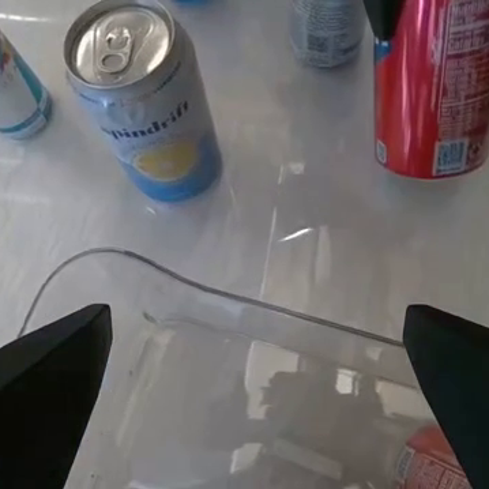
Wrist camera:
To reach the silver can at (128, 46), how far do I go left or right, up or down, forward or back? 2.2 inches left, 2.9 inches up and 5.1 inches forward
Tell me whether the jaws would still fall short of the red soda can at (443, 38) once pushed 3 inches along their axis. yep
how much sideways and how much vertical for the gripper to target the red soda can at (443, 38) 3.6 inches right and 3.1 inches up
